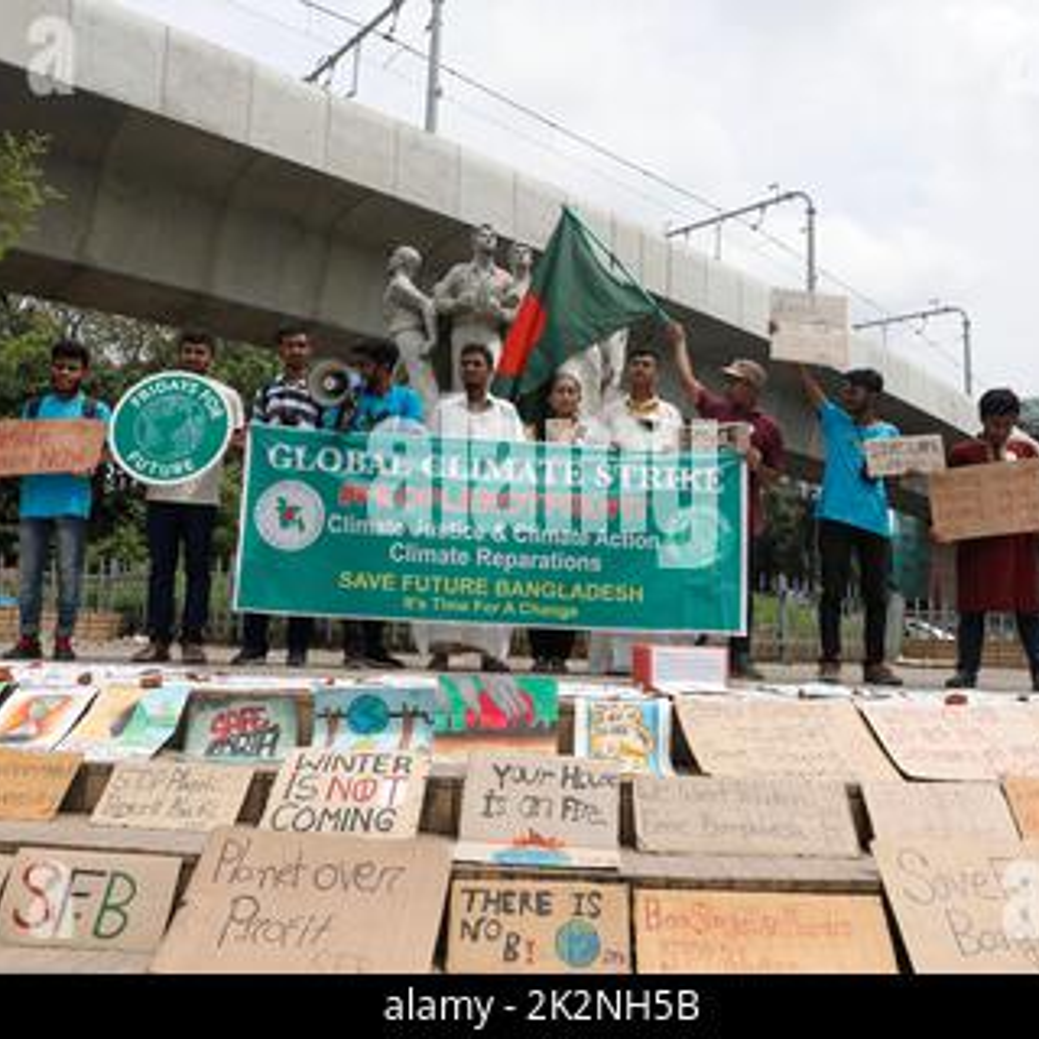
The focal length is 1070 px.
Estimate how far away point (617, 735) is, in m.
4.010
